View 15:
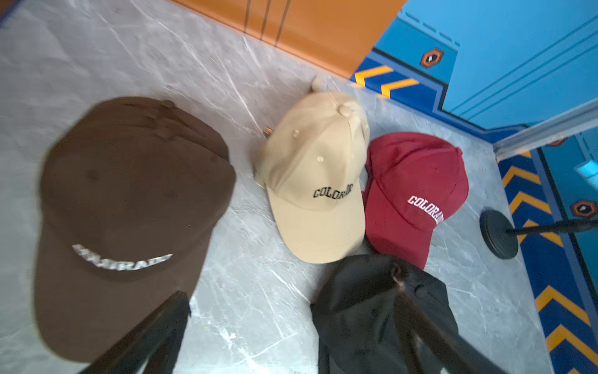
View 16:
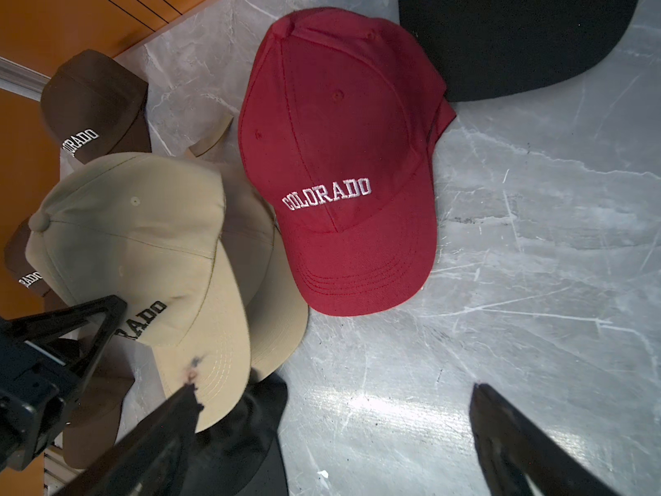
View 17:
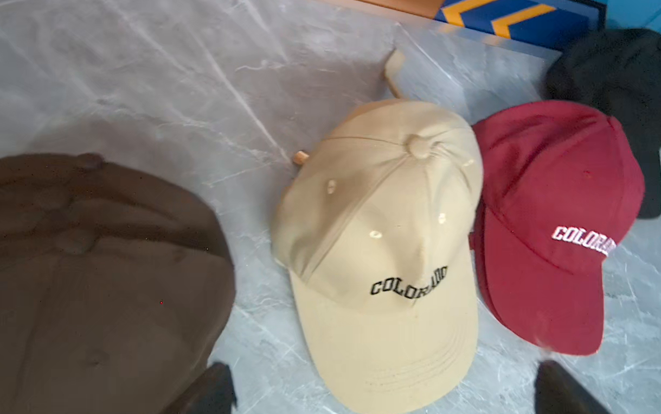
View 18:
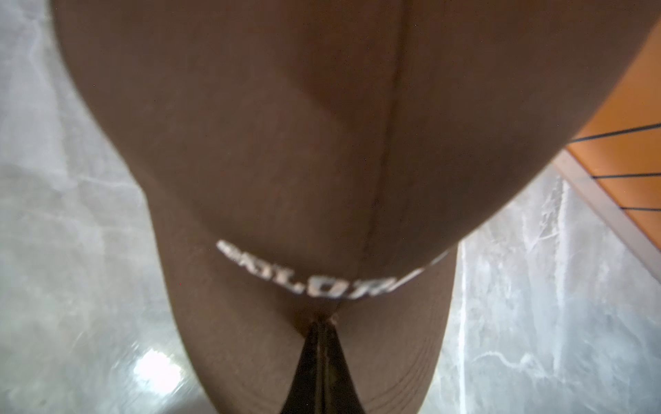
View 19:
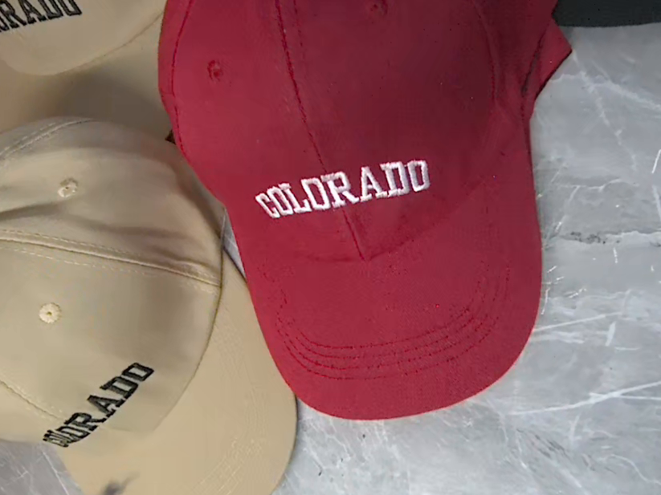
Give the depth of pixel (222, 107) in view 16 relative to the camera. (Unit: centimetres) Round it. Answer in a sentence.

Pixel (222, 107) in view 16 sits about 39 centimetres away.

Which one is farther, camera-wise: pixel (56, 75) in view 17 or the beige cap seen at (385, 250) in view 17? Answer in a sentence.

I think pixel (56, 75) in view 17.

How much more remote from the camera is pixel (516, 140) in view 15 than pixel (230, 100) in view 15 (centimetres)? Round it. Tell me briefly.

28 centimetres, approximately.

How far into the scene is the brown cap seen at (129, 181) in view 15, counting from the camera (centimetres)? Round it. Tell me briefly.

Depth: 18 centimetres.

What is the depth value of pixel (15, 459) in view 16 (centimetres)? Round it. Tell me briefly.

Roughly 19 centimetres.

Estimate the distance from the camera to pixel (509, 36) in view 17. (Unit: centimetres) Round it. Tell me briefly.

Maybe 52 centimetres.

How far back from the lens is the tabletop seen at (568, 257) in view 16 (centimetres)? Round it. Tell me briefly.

Maybe 22 centimetres.

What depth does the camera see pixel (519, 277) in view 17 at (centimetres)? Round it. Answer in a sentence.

The depth is 36 centimetres.

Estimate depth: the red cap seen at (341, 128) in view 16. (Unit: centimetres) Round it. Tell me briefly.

20 centimetres.

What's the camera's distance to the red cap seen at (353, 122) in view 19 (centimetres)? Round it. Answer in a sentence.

It's roughly 22 centimetres from the lens.

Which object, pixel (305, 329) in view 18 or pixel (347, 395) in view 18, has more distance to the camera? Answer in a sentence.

Pixel (305, 329) in view 18 is the more distant one.

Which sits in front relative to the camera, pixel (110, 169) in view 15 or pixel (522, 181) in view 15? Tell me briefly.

Pixel (110, 169) in view 15, it seems.

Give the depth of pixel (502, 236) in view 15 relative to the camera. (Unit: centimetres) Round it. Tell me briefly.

Around 51 centimetres.

